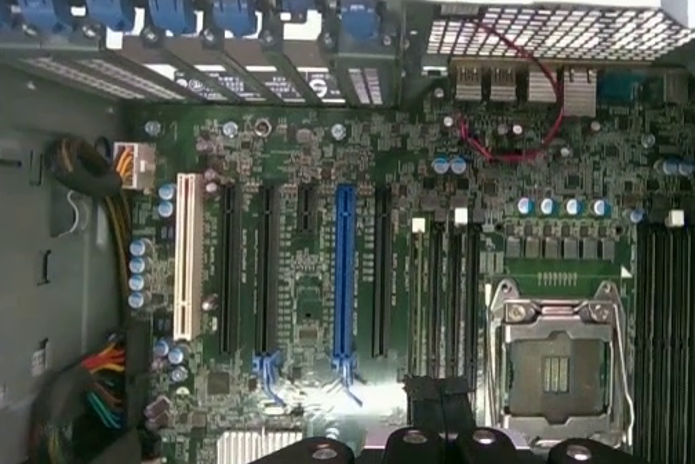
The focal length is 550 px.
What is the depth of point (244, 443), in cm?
28.5
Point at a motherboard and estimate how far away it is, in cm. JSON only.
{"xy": [331, 254], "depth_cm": 29.5}
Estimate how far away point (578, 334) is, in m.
0.290
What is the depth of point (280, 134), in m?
0.296
